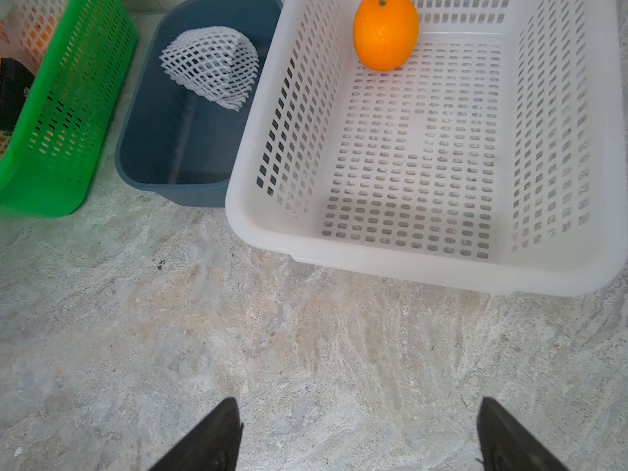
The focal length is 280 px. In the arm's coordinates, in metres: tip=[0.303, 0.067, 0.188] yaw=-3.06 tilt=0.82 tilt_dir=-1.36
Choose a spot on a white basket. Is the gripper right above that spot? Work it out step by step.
White basket: at (445, 171)
Spot straight below the gripper: (380, 377)
Offset right in the image ≈ 0.074 m
Offset up in the image ≈ 0.193 m
Image right, in the arm's axes = (cos(yaw), sin(yaw)) = (cos(-3.06), sin(-3.06)) = (-0.997, -0.082)
Image up, in the arm's axes = (-sin(yaw), cos(yaw)) = (0.082, -0.997)
Move = offset right × image right + offset up × image up = 0.074 × (-0.997, -0.082) + 0.193 × (0.082, -0.997) = (-0.058, -0.198) m
Target = tip + move = (0.303, 0.067) + (-0.058, -0.198) = (0.245, -0.131) m
Distance to move = √((-0.058)² + (-0.198)²) = 0.206 m
Lined up (within 0.02 m)? 0.206 ≥ 0.02, so no
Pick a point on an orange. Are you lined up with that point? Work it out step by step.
Orange: at (387, 17)
Spot straight below the gripper: (380, 377)
Offset right in the image ≈ 0.017 m
Offset up in the image ≈ 0.336 m
Image right, in the arm's axes = (cos(yaw), sin(yaw)) = (cos(-3.06), sin(-3.06)) = (-0.997, -0.082)
Image up, in the arm's axes = (-sin(yaw), cos(yaw)) = (0.082, -0.997)
Move = offset right × image right + offset up × image up = 0.017 × (-0.997, -0.082) + 0.336 × (0.082, -0.997) = (0.011, -0.336) m
Target = tip + move = (0.303, 0.067) + (0.011, -0.336) = (0.314, -0.269) m
Distance to move = √(0.011² + (-0.336)²) = 0.336 m
Lined up (within 0.02 m)? 0.336 ≥ 0.02, so no
